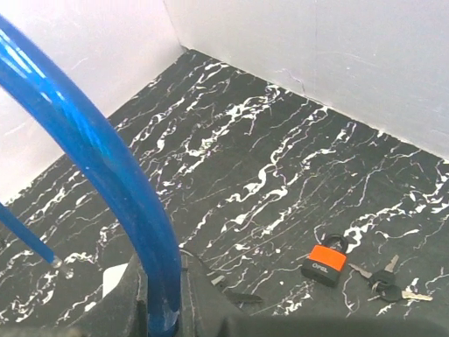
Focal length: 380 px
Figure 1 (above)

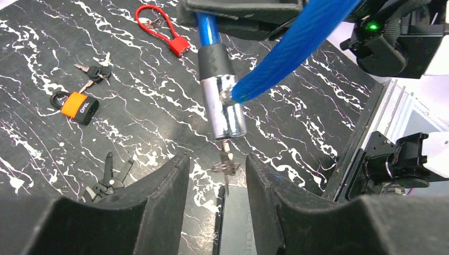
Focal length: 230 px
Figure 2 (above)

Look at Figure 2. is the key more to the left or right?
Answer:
left
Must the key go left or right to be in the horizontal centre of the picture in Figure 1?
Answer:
left
